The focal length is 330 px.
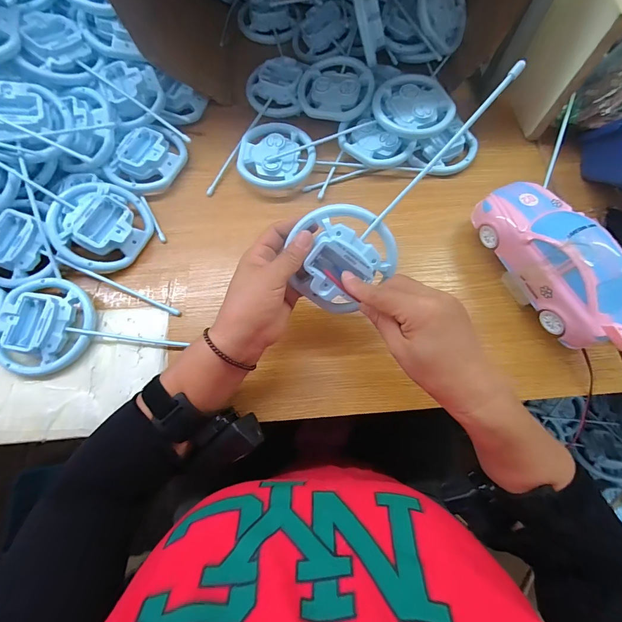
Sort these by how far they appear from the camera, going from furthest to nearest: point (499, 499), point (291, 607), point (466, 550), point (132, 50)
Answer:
point (132, 50), point (499, 499), point (466, 550), point (291, 607)

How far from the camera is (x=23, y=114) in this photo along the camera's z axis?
1.222 feet

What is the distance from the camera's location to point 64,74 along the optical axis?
1.379ft

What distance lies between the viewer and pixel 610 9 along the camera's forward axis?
33.4cm

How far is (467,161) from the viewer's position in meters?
0.449

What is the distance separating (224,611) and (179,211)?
0.404 m

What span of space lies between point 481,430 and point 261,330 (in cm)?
18.8

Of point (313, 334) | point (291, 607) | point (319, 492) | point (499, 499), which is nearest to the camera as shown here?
point (291, 607)

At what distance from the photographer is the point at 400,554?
20.6 centimetres

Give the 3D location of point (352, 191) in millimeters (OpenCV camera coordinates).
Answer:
(57, -164, 444)

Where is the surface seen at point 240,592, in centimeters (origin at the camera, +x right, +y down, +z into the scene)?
(-3.9, 15.6, 19.1)

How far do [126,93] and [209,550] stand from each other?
0.508m

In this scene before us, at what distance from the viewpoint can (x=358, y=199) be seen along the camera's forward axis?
43.9 centimetres

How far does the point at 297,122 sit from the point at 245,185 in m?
0.135

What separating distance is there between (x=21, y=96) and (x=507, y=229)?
1.855 ft

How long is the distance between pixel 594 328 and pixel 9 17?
0.729 metres

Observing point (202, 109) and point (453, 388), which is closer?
point (453, 388)

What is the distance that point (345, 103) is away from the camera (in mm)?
449

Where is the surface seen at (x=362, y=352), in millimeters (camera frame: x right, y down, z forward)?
(58, 45, 369)

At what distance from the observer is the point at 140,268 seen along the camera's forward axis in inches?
16.03

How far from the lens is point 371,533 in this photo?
0.707 ft

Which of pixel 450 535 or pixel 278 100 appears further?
pixel 278 100

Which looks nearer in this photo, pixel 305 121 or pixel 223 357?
pixel 223 357
